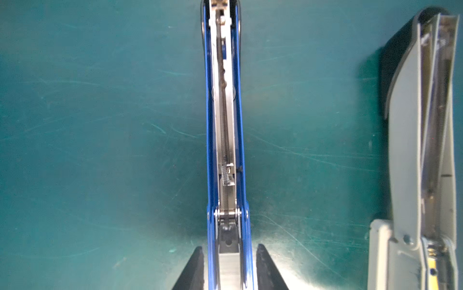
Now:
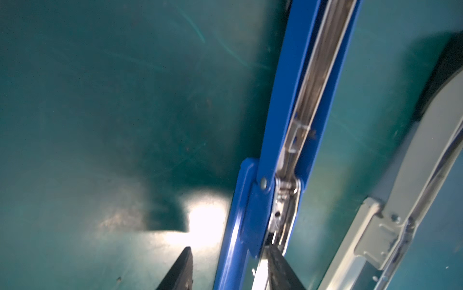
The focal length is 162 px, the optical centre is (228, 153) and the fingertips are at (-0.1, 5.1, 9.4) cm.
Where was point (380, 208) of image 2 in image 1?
[391, 230]
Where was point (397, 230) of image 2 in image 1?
[416, 255]
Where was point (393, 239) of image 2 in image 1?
[417, 269]
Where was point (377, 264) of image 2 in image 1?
out of view
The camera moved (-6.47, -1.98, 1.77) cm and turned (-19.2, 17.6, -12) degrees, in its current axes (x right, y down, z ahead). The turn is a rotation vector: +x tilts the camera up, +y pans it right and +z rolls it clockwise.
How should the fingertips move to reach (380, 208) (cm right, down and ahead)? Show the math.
In image 1: (391, 230)
Lens distortion: small
Corrected for the turn = (391, 230) rotated by (19.2, -17.6, 12) degrees = (294, 181)
Disparity in x = 294 - 380 = -86 px
Pixels from centre = 294 - 228 = 66 px
Depth = (focal length * move right - pixels from centre * move ahead) / disparity = (162 * (-6.47) - 66 * 1.77) / (-86) = (-1048.14 - 116.82) / (-86) = -1164.96 / (-86) = 13.5 cm
Right of the camera: about 12.7 cm
Down from the camera: about 4.2 cm
Offset = (right, down, depth) - fingertips = (12.7, 4.2, 13.5) - (-0.1, 5.1, 9.4) = (12.8, -0.9, 4.1) cm
Between the fingers? no
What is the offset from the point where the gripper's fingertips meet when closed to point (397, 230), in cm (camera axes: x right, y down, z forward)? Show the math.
In image 1: (416, 255)
Lens distortion: small
Corrected for the turn = (416, 255) rotated by (19.2, -17.6, 12) degrees = (301, 198)
Disparity in x = 301 - 397 = -96 px
Pixels from centre = 301 - 228 = 73 px
Depth = (focal length * move right - pixels from centre * move ahead) / disparity = (162 * (-6.47) - 73 * 1.77) / (-96) = (-1048.14 - 129.21) / (-96) = -1177.35 / (-96) = 12.3 cm
Right of the camera: about 12.9 cm
Down from the camera: about 5.4 cm
Offset = (right, down, depth) - fingertips = (12.9, 5.4, 12.3) - (-0.1, 5.1, 9.4) = (13.0, 0.3, 2.9) cm
Between the fingers? no
